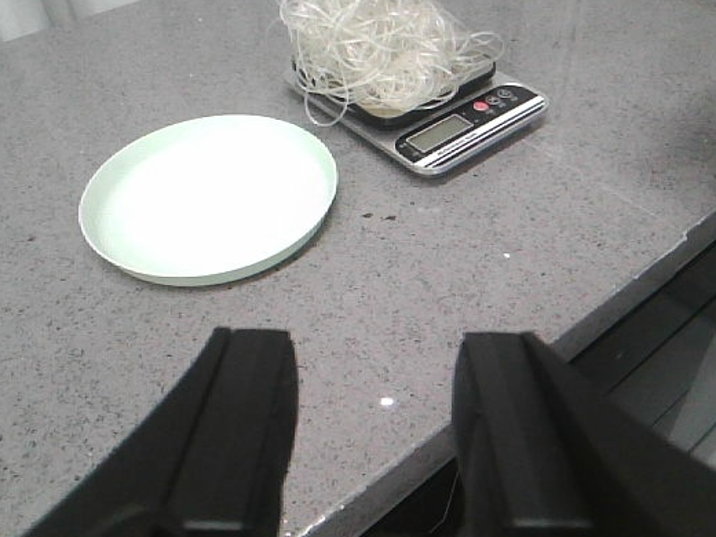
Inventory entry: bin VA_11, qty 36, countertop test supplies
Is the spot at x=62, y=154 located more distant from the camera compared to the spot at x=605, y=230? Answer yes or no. Yes.
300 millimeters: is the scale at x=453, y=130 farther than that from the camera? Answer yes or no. Yes.
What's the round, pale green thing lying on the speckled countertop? It's a shallow plate with a raised rim.
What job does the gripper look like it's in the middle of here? It looks like it's weighing out or portioning a pile of pale, stringy material.
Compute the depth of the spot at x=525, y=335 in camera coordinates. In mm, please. 111 millimeters.
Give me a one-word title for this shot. Weighing
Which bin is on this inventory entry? Bin VA_11
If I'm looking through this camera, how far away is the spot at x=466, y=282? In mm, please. 437 millimeters.
